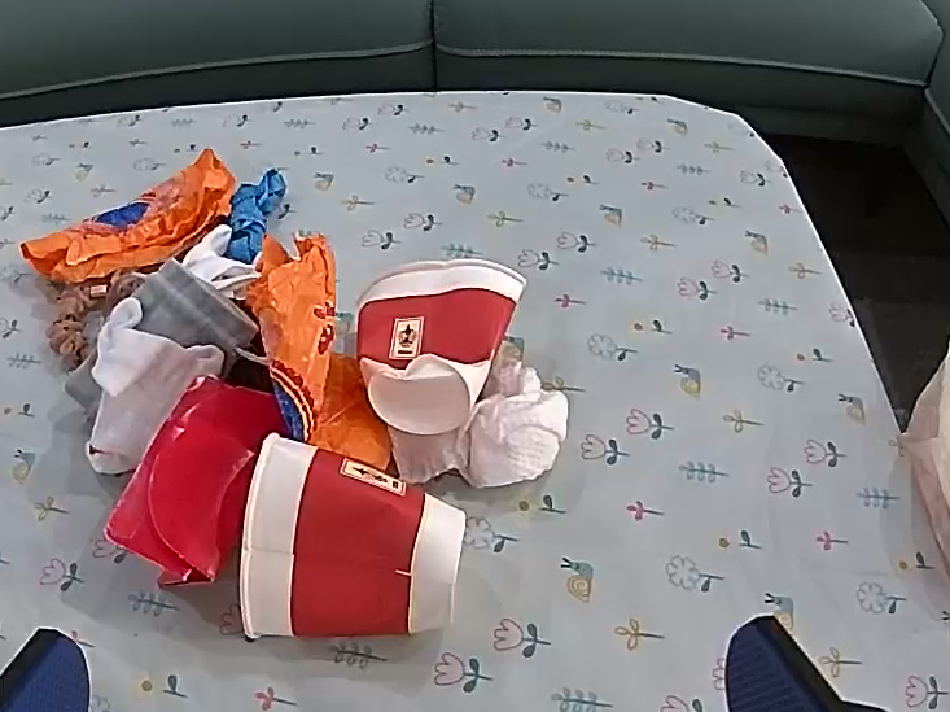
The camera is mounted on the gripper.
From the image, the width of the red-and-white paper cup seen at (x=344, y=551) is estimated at 3 in.
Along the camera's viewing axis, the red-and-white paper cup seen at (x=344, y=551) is 12 in out.
